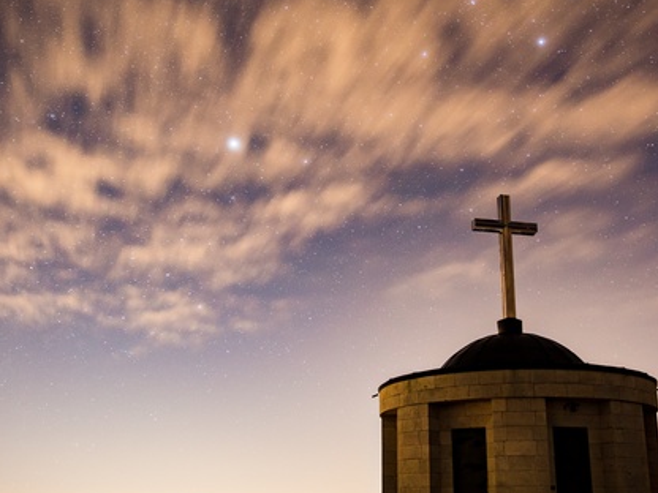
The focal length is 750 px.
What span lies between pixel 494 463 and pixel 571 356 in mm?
4378

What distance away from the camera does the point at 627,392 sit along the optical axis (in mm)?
18254

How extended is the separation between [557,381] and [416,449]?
3777mm

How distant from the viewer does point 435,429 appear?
731 inches

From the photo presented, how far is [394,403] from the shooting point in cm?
1979

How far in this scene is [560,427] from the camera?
1782 cm

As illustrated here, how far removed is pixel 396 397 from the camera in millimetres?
19722

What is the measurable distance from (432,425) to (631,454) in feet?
15.4

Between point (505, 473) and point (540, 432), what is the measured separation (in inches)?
48.5

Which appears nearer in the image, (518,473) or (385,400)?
(518,473)

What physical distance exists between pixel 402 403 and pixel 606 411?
495 cm

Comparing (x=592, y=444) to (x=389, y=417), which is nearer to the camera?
(x=592, y=444)

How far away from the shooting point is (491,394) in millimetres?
17827

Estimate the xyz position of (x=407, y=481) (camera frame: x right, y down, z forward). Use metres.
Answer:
(1.91, 5.72, 18.50)

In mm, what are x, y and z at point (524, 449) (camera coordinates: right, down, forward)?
(4463, 4642, 17245)

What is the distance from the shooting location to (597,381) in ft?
58.9

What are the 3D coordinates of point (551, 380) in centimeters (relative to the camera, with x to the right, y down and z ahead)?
(523, 314, 1770)

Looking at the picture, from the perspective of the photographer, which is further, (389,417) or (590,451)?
(389,417)

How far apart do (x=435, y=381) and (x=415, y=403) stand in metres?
0.80

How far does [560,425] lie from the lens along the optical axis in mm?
17818

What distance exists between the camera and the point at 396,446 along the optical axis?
68.0ft
